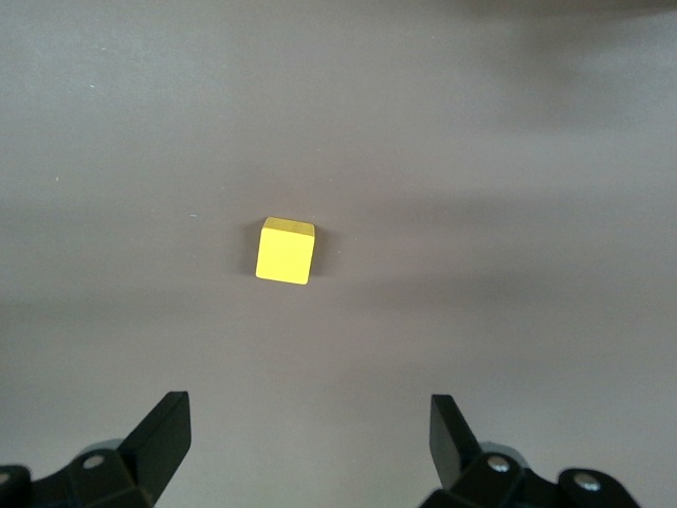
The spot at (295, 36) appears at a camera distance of 0.37 m.
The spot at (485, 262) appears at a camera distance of 0.45 m.
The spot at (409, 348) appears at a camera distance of 0.47 m.
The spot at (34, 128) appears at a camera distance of 0.38 m.
